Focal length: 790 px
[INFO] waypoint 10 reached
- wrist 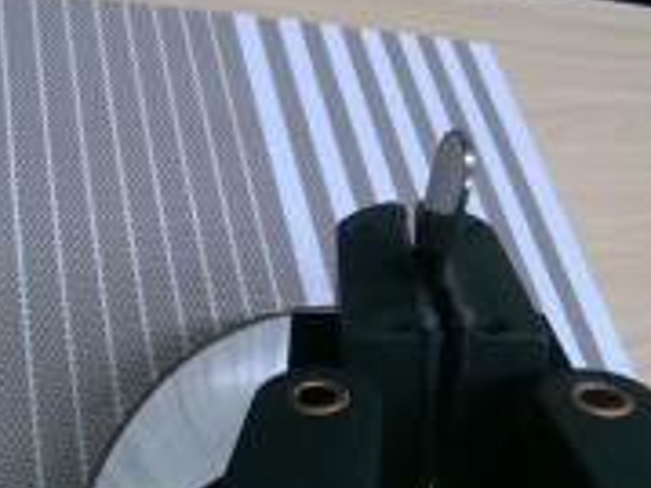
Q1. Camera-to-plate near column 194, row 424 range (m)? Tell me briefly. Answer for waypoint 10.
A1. I'd estimate 0.246 meters.

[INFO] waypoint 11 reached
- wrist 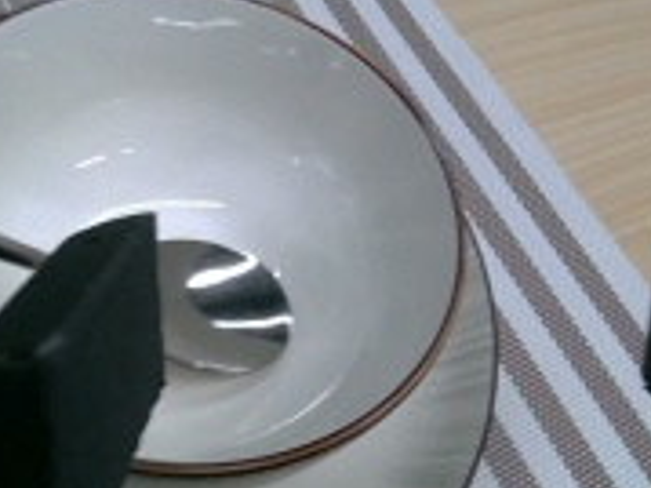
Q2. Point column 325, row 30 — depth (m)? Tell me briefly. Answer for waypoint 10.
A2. 0.385 meters from the camera.

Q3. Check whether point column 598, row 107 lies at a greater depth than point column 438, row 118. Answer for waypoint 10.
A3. yes

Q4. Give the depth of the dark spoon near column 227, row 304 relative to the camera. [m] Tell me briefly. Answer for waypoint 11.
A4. About 0.206 meters.

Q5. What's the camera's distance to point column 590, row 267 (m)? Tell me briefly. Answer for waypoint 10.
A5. Around 0.378 meters.

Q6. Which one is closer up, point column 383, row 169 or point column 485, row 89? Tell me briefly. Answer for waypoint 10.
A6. Point column 383, row 169 is nearer.

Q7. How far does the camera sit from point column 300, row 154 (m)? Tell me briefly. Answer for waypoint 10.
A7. Close to 0.338 meters.

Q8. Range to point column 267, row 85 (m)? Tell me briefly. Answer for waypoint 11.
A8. It's roughly 0.197 meters from the lens.

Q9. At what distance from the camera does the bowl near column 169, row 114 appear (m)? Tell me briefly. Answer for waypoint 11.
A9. About 0.199 meters from the camera.

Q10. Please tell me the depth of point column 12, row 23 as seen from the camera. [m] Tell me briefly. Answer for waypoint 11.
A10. Looks like 0.167 meters.

